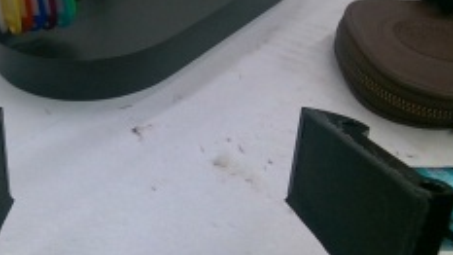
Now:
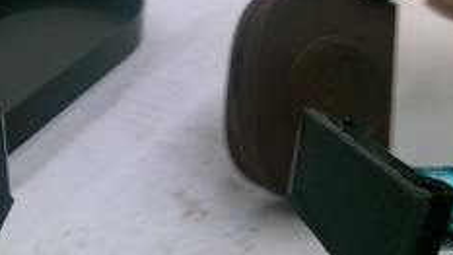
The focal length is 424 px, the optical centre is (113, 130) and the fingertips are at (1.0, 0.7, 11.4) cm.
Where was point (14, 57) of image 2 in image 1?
out of view
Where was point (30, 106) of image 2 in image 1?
[183, 39]
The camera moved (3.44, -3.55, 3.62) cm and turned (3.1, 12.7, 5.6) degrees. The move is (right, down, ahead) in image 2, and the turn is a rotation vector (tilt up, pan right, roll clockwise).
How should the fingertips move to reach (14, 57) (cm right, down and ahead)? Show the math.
Match in image 1: out of view, so can't triangulate
Depth by eye ≈ 34.0 cm
Right of the camera = (x - centre x) * depth / focal length = (14 - 113) * 34.0 / 424 = -7.9 cm
Down from the camera = (y - centre y) * depth / focal length = (57 - 130) * 34.0 / 424 = -5.9 cm
From the fingertips = (right, down, depth) - fingertips = (-7.9, -5.9, 34.0) - (1.0, 0.7, 11.4) = (-8.9, -6.6, 22.6) cm
Would closing now pinch that exact spot? no
